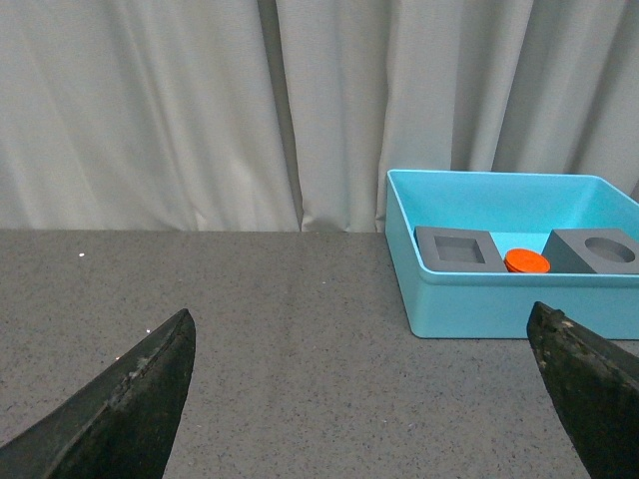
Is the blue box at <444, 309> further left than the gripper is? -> nope
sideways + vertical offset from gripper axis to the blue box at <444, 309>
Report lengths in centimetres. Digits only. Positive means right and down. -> [12.1, 19.8]
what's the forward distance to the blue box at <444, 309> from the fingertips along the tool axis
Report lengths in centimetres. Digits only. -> 24.5
